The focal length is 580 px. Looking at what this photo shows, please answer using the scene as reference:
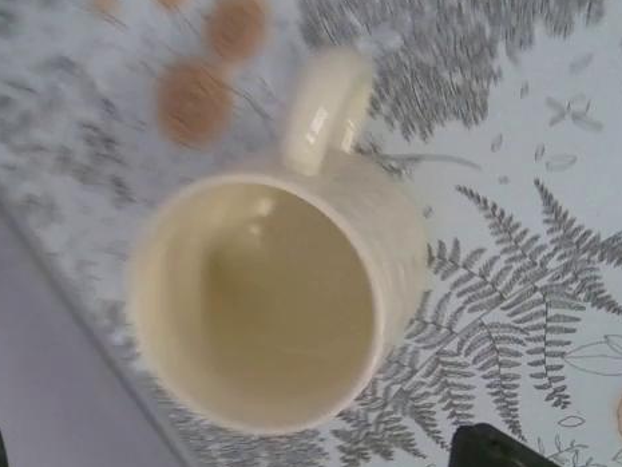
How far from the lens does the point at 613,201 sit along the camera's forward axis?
0.777 ft

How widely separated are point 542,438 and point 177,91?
22.3 centimetres

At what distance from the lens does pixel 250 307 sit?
0.28m

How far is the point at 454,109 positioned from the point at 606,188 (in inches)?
2.46

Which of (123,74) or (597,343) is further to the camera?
(123,74)

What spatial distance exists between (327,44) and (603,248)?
0.14 meters

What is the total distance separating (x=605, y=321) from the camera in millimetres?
245

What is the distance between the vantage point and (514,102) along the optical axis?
0.782 feet

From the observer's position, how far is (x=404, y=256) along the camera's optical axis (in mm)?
225

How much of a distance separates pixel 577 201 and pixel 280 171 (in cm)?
12.3

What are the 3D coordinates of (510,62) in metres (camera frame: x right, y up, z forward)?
(0.074, 0.065, 0.236)

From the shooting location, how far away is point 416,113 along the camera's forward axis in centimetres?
24.8

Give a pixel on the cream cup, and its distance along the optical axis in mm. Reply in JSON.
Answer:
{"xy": [266, 295], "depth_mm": 278}

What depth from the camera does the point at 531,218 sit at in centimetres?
24.5

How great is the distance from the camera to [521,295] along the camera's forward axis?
0.25 m

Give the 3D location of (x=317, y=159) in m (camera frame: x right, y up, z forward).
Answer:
(0.001, 0.023, 0.188)

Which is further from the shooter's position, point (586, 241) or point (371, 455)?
point (371, 455)

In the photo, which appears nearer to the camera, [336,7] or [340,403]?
[340,403]
